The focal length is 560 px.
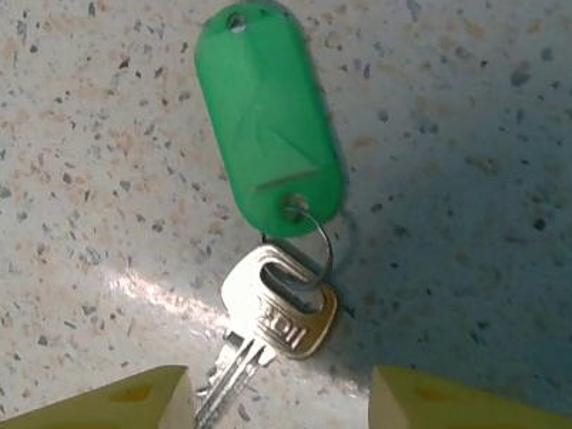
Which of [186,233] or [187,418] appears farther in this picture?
[186,233]

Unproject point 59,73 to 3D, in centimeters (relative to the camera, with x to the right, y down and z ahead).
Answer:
(-5.4, -3.4, 13.0)

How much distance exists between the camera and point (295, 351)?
0.12m

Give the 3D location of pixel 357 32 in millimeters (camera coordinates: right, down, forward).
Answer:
(14, -36, 108)

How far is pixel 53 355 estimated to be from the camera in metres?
0.14

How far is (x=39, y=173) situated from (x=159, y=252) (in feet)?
0.12

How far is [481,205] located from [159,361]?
0.266ft

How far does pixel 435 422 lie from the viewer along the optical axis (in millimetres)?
72

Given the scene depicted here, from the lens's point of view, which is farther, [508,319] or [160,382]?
[508,319]

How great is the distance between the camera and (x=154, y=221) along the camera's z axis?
128 millimetres

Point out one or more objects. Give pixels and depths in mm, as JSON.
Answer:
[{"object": "bright green plastic tag", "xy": [267, 117], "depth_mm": 112}, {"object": "silver key", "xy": [277, 309], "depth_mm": 120}]

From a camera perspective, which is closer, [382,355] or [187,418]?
[187,418]

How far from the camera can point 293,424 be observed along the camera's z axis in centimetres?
12.4

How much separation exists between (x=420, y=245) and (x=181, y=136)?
0.06 meters

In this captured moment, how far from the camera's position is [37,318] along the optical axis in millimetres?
143

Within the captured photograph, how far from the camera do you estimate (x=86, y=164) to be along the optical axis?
132 millimetres

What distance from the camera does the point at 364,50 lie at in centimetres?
10.8
